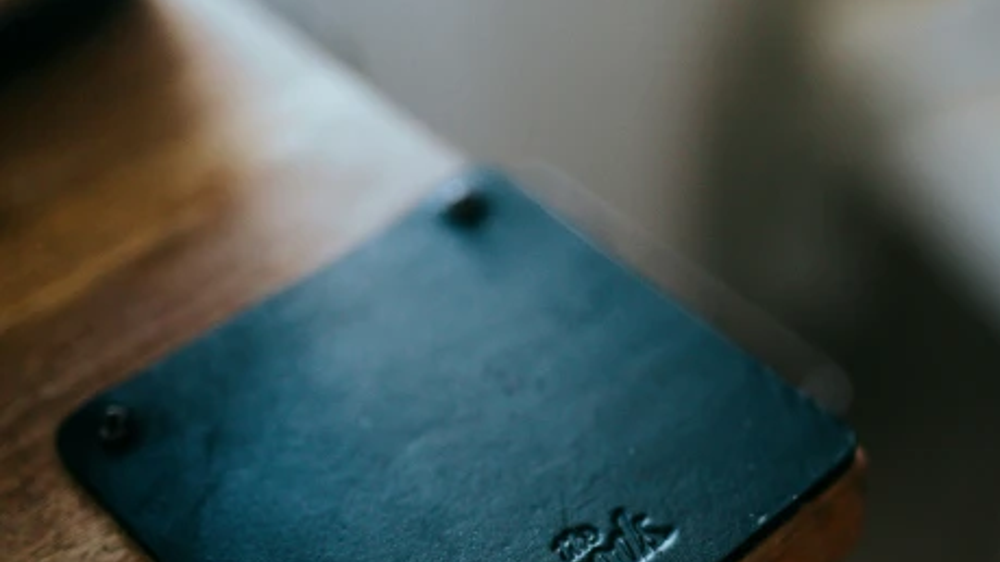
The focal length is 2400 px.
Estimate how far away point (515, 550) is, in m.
0.605
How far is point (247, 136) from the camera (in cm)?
70.5
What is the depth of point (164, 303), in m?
0.665
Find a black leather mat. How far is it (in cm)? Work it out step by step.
Location: (452, 475)
Edge pixels: (131, 528), (837, 423)
Apparent size = √((837 - 131)² + (528 - 423)²) = 714 px
Real size ≈ 18.5 cm
Depth = focal length × real size / apparent size = 2400 × 18.5 / 714 = 62.2 cm
